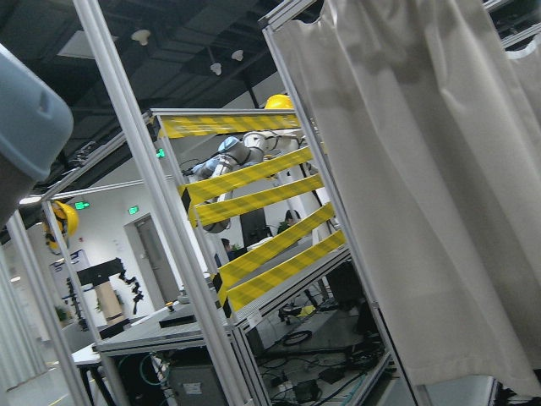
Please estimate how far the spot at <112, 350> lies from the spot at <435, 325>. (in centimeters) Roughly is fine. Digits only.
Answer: 180
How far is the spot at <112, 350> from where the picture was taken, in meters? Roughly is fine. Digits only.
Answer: 2.18
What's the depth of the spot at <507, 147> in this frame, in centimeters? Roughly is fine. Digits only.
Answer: 87
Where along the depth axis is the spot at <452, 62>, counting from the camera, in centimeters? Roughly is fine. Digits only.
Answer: 92
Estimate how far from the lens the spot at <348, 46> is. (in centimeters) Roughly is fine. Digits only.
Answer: 101
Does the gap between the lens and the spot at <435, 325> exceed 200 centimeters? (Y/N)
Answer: N
